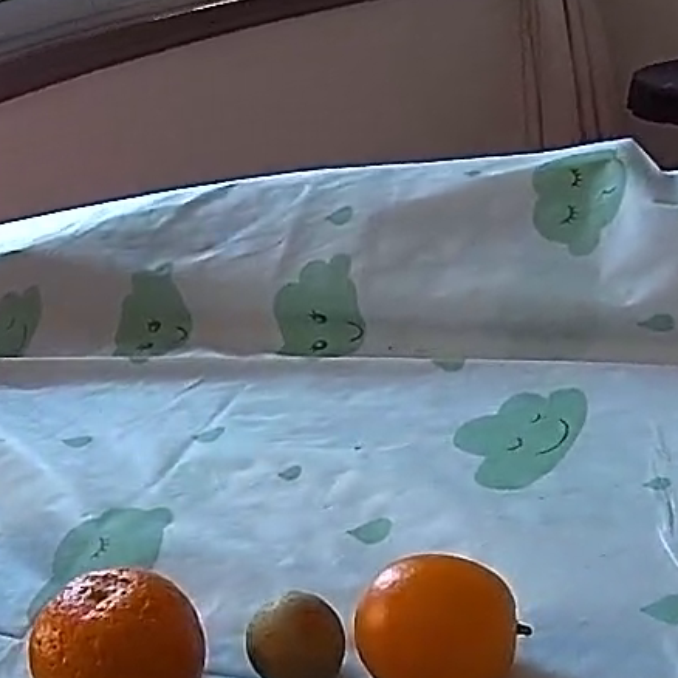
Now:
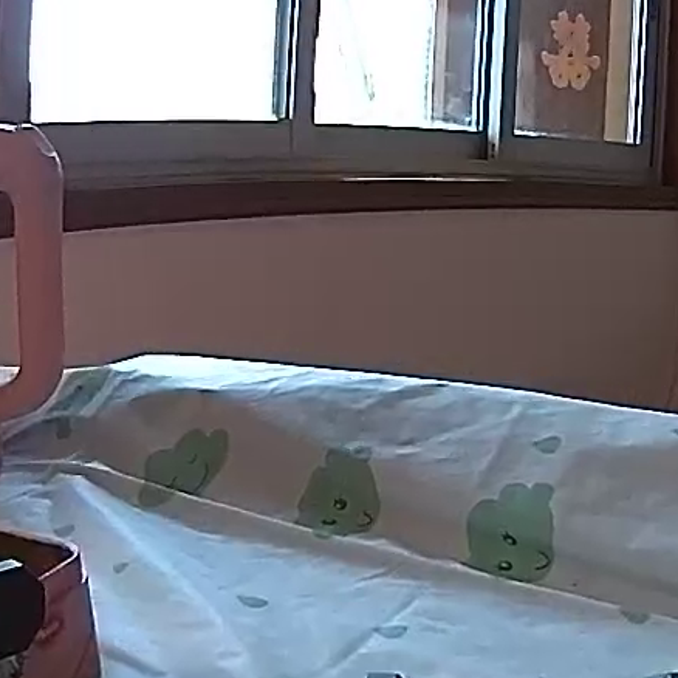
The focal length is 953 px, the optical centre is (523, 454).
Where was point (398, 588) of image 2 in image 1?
[216, 392]
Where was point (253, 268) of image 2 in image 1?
[78, 130]
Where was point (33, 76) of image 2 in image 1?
out of view
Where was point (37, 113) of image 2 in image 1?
out of view
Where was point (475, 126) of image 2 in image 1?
out of view
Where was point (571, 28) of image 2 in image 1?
out of view
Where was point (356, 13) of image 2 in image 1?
out of view
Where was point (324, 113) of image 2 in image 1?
out of view
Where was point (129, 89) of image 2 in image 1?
out of view
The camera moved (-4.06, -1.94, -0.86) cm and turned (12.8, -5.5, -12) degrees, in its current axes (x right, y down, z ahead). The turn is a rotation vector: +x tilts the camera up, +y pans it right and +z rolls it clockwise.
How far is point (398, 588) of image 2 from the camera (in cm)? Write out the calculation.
In image 1: (216, 392)
Lens distortion: too large to triangulate
Depth by eye ≈ 41.3 cm
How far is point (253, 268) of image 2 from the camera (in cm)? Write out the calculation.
In image 1: (78, 130)
Lens distortion: too large to triangulate
Depth by eye ≈ 148.2 cm
